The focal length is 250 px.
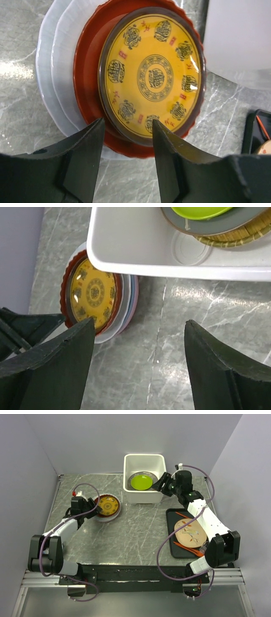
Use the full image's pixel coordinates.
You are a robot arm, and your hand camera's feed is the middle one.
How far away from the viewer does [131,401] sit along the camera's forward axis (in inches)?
19.10

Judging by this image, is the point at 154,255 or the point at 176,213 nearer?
the point at 176,213

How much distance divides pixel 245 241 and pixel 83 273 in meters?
0.315

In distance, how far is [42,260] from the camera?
29.65 inches

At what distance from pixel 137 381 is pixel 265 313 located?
0.856 ft

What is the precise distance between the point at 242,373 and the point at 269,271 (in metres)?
0.135

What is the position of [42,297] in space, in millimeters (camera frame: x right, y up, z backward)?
(-271, 32, -737)

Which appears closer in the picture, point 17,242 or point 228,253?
point 228,253

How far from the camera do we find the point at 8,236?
750mm

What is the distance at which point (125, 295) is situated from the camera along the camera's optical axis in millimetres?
435

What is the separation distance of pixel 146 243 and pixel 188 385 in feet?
0.779

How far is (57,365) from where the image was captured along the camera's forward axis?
0.304 ft

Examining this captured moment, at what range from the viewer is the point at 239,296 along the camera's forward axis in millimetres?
356

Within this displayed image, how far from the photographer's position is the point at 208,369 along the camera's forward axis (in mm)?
89

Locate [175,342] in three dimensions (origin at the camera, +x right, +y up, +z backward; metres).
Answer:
(0.069, -0.058, -0.425)

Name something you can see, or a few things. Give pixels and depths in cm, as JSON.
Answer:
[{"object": "bin", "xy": [130, 220], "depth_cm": 35.6}]

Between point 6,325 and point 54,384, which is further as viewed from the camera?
point 6,325

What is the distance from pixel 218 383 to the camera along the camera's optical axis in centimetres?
7.6
